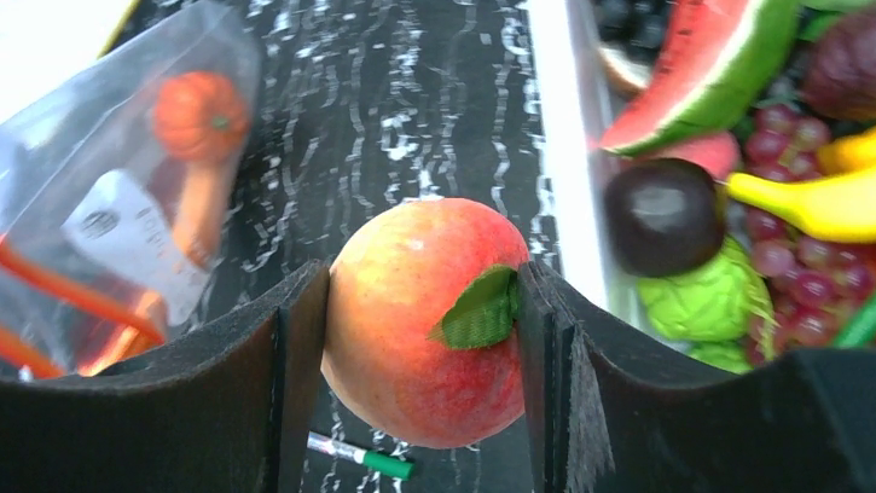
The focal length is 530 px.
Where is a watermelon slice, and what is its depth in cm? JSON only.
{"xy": [734, 21], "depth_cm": 25.1}
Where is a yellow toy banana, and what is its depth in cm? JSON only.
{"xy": [865, 206], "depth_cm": 22.9}
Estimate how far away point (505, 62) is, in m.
0.419
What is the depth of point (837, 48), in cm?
24.2
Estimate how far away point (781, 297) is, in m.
0.264
